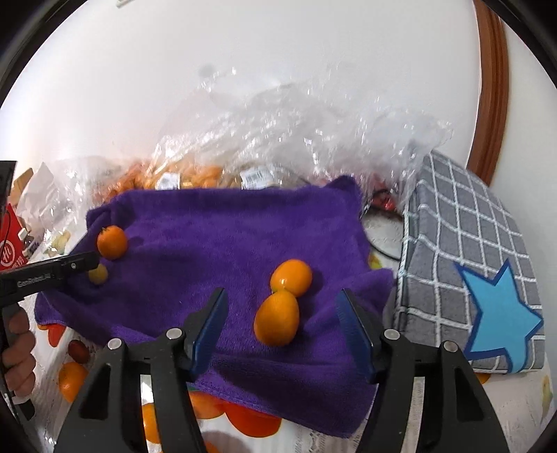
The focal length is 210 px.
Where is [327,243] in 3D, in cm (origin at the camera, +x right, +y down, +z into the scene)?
(4.5, 0.7, 21.3)

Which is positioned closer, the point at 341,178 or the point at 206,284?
the point at 206,284

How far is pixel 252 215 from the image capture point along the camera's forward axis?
27.1 cm

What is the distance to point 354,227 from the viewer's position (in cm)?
21.3

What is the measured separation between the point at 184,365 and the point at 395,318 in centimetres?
15.7

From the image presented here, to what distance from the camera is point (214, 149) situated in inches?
13.09

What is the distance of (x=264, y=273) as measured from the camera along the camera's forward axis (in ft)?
0.66

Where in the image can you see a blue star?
(502, 316)

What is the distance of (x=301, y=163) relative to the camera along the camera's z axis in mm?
290

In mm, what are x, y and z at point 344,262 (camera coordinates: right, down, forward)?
(53, 22, 180)

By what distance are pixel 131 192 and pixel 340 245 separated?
0.32 meters

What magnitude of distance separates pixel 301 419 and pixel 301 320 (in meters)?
0.08

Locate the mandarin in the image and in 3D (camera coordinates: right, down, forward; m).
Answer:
(111, 242), at (-0.202, 0.007, 0.194)

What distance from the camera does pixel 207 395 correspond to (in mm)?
114

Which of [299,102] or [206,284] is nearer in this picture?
[206,284]

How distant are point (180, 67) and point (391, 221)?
0.47 metres

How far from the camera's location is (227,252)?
8.75 inches

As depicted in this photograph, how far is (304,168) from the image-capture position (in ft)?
0.94

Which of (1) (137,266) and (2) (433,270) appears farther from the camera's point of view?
(1) (137,266)
